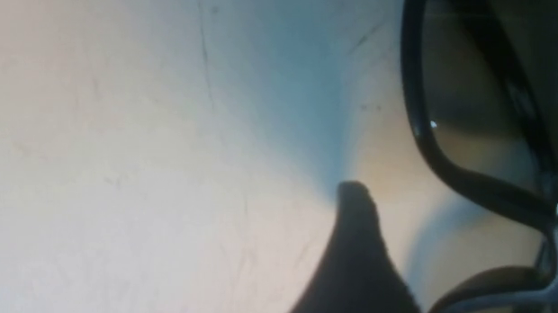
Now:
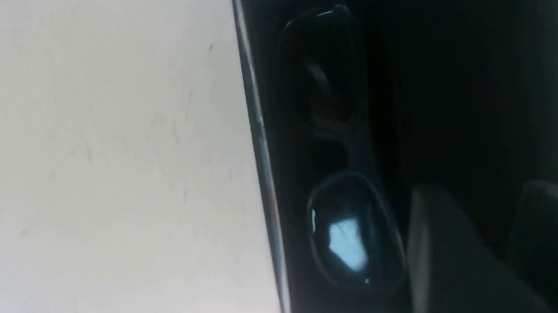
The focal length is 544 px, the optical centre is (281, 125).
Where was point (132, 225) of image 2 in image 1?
out of view
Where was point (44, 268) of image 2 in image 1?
out of view
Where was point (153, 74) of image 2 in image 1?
out of view
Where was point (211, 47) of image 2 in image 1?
out of view
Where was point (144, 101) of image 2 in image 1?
out of view
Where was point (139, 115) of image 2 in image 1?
out of view
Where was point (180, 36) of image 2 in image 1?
out of view
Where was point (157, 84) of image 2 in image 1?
out of view
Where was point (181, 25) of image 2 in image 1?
out of view
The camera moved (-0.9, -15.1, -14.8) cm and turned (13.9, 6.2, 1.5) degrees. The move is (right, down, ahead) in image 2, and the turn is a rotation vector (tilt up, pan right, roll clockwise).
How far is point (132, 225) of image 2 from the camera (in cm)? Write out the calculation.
In image 1: out of view, so can't triangulate
Estimated depth ≈ 26.3 cm
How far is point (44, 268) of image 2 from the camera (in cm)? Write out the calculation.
In image 1: out of view, so can't triangulate
Estimated depth ≈ 26.0 cm
